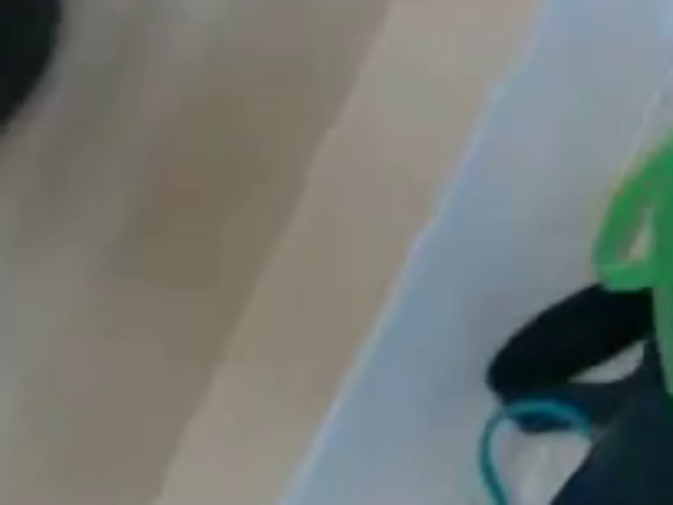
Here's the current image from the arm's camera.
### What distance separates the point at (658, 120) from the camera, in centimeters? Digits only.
27.8

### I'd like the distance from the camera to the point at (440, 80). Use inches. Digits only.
12.0

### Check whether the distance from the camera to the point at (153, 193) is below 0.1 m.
No

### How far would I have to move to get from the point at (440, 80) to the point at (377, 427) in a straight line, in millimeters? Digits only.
99

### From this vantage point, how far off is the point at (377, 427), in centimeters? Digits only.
28.4

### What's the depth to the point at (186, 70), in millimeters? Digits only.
334

